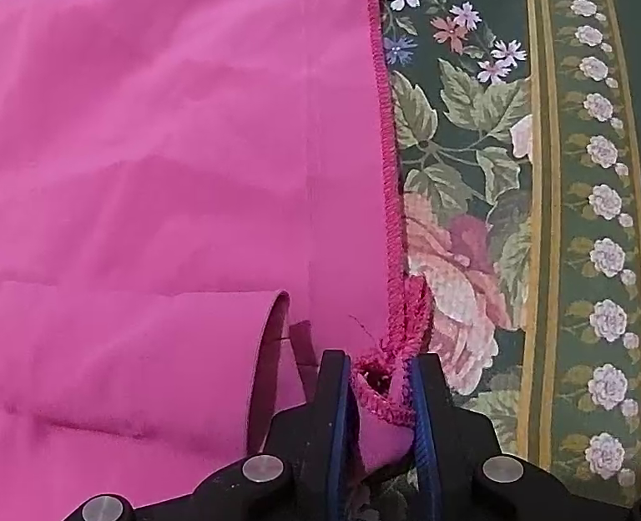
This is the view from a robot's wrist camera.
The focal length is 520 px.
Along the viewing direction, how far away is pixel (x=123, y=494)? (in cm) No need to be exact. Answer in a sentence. The distance between the lens and pixel (x=123, y=494) is 11 cm.
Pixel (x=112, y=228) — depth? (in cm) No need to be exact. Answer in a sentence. In this image, the depth of pixel (x=112, y=228) is roughly 15 cm.
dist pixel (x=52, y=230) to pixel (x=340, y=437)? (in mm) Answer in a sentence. distance from pixel (x=52, y=230) to pixel (x=340, y=437) is roughly 117 mm
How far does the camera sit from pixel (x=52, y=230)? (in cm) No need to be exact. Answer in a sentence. Pixel (x=52, y=230) sits 15 cm from the camera.
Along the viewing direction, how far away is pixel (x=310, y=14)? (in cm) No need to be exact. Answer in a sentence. Looking through the camera, pixel (x=310, y=14) is about 18 cm away.
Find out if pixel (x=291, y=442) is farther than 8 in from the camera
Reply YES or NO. NO.
